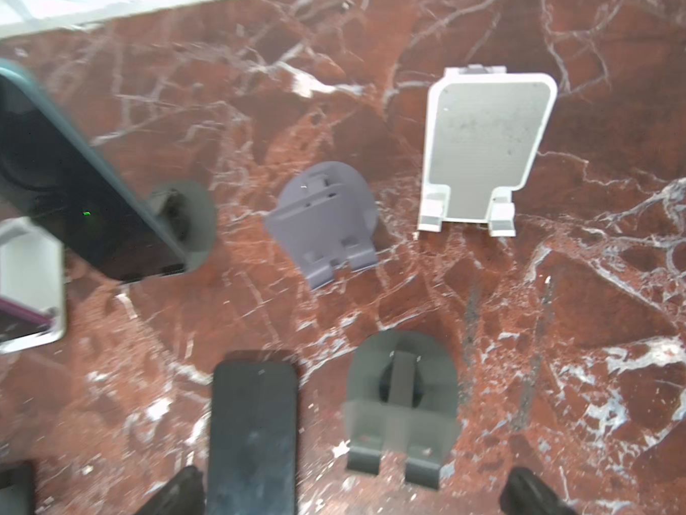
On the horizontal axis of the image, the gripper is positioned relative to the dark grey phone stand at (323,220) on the right.
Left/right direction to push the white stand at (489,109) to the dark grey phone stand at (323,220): left.
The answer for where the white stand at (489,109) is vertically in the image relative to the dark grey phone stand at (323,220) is up.
